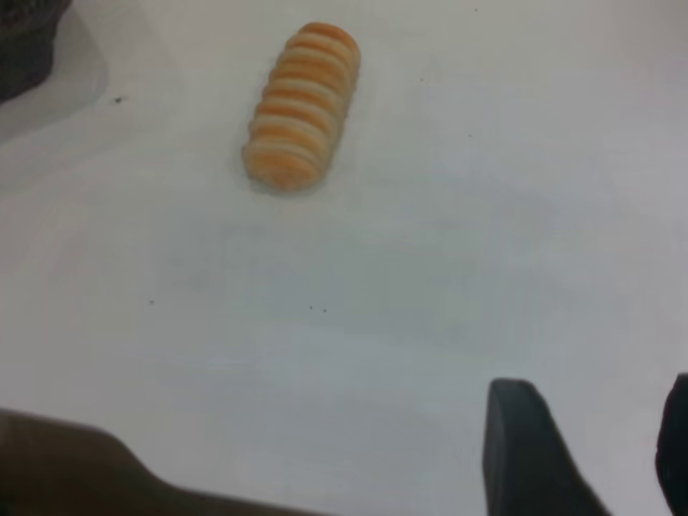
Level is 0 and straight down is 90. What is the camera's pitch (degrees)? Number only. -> 63
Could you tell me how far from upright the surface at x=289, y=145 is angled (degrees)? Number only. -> 81
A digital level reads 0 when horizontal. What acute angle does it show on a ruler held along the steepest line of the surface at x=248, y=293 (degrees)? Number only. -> 0
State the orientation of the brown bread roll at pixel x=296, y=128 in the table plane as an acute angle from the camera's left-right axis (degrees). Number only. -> 77
